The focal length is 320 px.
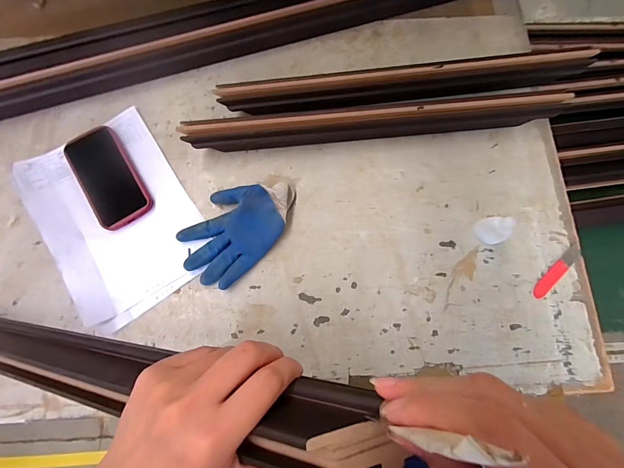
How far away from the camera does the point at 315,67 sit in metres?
0.56

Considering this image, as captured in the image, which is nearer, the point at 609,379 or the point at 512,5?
the point at 609,379

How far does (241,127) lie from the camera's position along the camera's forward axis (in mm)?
475

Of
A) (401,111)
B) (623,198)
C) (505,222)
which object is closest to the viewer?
(505,222)

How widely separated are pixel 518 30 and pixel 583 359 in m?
0.56

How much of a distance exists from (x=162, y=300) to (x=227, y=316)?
0.322ft

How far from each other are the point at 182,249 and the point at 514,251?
503 millimetres

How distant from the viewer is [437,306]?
0.47 m

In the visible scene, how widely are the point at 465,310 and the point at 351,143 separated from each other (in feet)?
1.02

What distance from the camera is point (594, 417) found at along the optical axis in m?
1.26

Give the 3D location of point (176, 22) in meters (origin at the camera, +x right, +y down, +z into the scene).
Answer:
(-0.229, -0.356, 0.536)

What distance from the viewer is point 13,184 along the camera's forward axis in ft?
1.63

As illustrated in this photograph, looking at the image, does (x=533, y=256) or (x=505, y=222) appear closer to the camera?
(x=505, y=222)

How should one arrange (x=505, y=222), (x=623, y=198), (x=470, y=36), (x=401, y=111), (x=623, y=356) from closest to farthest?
(x=505, y=222), (x=401, y=111), (x=470, y=36), (x=623, y=356), (x=623, y=198)

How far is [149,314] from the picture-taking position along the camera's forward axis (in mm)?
461

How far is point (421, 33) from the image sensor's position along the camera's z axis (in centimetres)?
58.2

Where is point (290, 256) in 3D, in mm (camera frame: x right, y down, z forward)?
(-33, 34, 482)

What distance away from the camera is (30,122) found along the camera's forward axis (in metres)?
0.54

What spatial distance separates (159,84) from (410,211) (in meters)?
0.49

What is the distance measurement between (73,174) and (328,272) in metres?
0.43

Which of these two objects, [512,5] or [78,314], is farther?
[512,5]

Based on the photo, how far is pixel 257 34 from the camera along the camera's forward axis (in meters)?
0.56

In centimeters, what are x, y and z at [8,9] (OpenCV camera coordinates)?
(-56.6, -41.8, 59.3)
